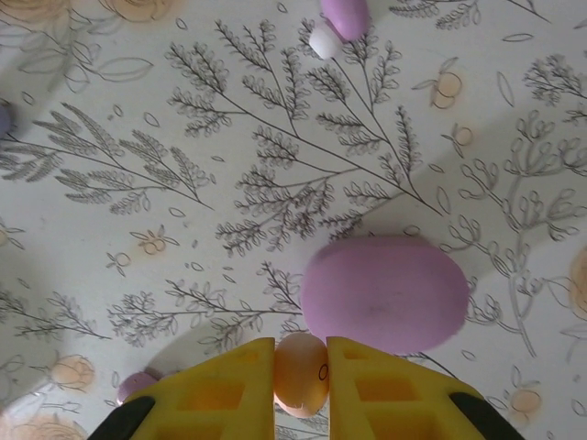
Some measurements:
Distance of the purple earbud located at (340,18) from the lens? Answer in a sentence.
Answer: The camera sees the purple earbud located at (340,18) at a depth of 120 mm.
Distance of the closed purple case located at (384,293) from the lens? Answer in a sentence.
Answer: The camera sees the closed purple case located at (384,293) at a depth of 121 mm.
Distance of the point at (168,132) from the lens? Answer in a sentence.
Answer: The camera sees the point at (168,132) at a depth of 138 mm.
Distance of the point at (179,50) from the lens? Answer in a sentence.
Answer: The camera sees the point at (179,50) at a depth of 133 mm.
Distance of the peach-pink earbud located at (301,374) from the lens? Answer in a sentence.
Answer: The camera sees the peach-pink earbud located at (301,374) at a depth of 86 mm.
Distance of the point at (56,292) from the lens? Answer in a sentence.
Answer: The camera sees the point at (56,292) at a depth of 149 mm.
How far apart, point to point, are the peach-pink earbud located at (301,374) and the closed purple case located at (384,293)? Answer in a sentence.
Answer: Going straight from the peach-pink earbud located at (301,374) to the closed purple case located at (384,293) covers 47 mm.
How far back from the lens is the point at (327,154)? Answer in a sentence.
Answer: In this image, the depth of the point at (327,154) is roughly 140 mm.
